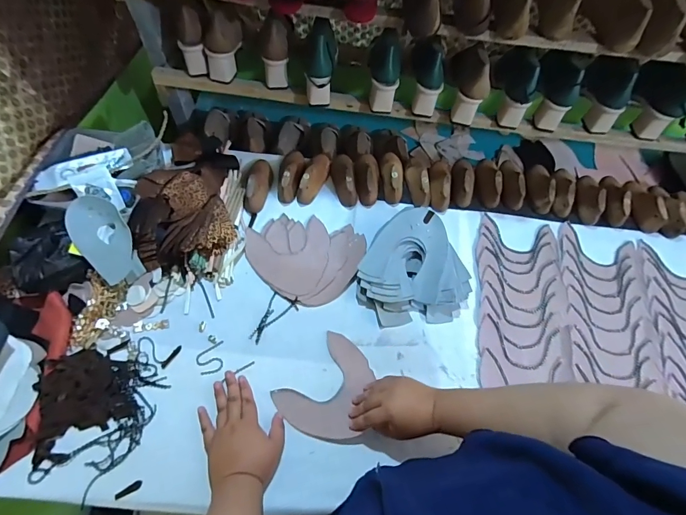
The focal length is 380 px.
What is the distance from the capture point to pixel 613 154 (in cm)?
113.9

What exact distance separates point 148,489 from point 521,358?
634 millimetres

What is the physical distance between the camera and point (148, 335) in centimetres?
65.2

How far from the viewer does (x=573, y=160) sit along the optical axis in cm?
112.4

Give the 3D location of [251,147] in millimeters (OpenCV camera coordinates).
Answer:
(-223, -270, 923)

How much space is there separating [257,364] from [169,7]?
2.434 ft

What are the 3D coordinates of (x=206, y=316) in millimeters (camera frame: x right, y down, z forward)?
(-246, 107, 679)

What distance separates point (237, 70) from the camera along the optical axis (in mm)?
839

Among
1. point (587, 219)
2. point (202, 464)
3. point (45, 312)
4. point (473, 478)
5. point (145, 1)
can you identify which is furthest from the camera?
point (587, 219)

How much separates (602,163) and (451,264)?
78.8cm

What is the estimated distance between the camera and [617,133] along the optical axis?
84.9 cm

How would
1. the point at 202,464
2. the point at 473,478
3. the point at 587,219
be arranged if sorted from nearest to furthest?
the point at 473,478, the point at 202,464, the point at 587,219

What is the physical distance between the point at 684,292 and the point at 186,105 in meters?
1.219

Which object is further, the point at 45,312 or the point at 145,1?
the point at 145,1

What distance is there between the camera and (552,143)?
1146 mm

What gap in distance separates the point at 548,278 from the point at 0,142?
3.419 ft

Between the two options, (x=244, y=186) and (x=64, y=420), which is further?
(x=244, y=186)

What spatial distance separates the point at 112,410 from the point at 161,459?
0.110m

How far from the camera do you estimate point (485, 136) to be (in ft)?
3.712

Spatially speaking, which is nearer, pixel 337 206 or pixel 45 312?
pixel 45 312

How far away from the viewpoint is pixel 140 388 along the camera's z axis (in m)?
0.605

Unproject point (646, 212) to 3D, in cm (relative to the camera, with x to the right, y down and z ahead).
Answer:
(66.1, -9.8, 82.1)

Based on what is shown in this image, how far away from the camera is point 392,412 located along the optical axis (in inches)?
20.99
